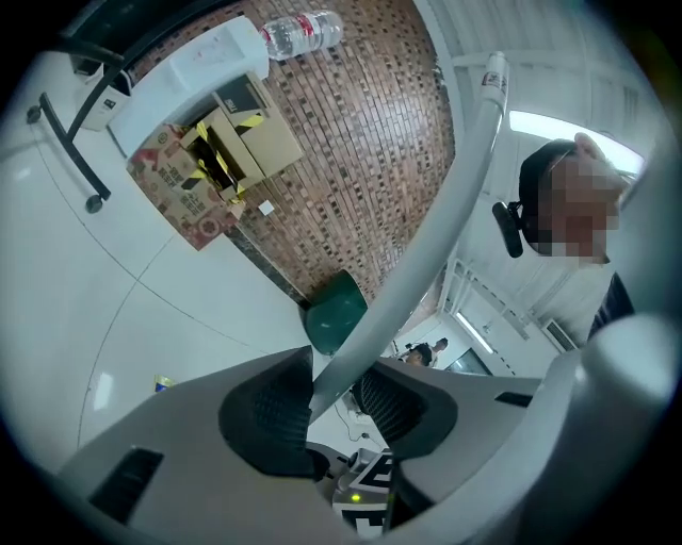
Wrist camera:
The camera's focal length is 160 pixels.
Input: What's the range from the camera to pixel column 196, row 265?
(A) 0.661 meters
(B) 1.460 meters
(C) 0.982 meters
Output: A
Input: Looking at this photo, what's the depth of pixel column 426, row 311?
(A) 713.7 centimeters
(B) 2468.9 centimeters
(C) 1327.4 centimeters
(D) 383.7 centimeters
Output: D
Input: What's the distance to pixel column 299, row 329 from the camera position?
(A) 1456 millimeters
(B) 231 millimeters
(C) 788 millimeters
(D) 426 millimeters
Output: A
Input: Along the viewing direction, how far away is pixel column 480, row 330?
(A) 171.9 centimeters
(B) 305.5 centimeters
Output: B
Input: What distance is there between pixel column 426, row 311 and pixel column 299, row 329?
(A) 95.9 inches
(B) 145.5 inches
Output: B
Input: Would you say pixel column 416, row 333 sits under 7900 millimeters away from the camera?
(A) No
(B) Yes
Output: B
